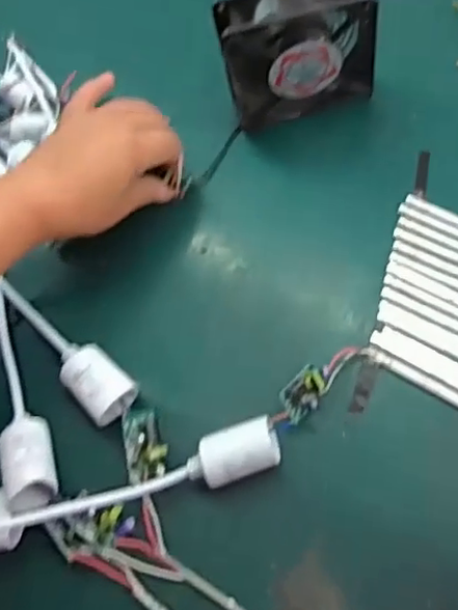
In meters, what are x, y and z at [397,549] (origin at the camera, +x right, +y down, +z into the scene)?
(0.103, 0.139, 0.404)

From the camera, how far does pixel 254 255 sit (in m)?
0.484

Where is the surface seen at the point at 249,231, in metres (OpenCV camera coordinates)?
(0.017, -0.059, 0.492)

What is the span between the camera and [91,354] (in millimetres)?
450

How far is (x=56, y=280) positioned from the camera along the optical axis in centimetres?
50.2

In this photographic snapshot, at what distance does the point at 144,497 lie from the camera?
1.392ft

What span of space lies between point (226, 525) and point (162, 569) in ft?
0.134

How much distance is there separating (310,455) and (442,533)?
90mm

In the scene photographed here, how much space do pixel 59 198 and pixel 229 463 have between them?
19.2 cm

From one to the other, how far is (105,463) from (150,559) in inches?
2.42

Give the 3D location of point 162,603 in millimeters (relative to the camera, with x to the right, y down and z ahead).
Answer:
(-32, 158, 409)

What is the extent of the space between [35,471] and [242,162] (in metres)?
0.260

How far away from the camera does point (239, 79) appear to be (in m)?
0.477

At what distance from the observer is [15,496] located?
1.344 feet

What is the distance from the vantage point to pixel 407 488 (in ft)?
1.346

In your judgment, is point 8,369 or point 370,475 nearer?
point 370,475

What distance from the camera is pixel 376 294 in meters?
0.445

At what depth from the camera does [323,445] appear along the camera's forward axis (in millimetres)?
422

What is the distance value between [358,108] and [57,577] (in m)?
0.388
